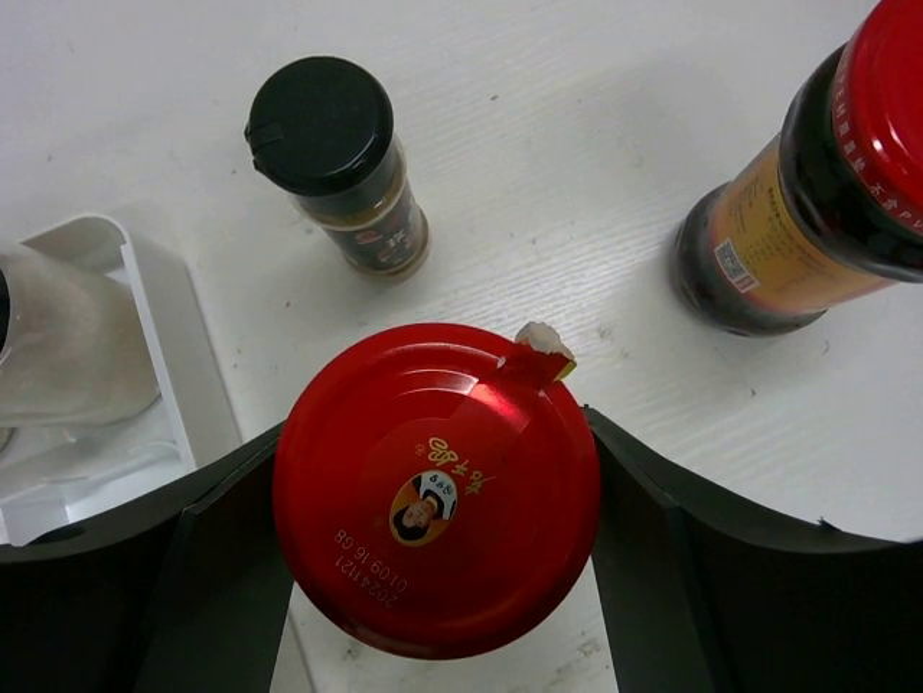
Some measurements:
[request] Find the depth of the red-capped jar near (437, 482). Roughly is fine.
[reply] 4 inches
[request] 5 inches of clearance, enough for the red-capped jar near (437, 482)?
[reply] Yes
[request] The grey-lidded jar near (322, 137) less wide than 0.6 inches?
[reply] No
